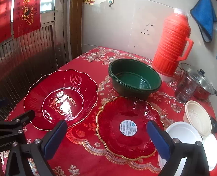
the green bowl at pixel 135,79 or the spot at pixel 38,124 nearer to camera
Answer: spot at pixel 38,124
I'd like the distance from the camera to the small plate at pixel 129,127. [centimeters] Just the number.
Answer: 21.2
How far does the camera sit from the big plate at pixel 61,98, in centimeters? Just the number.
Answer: 25.3
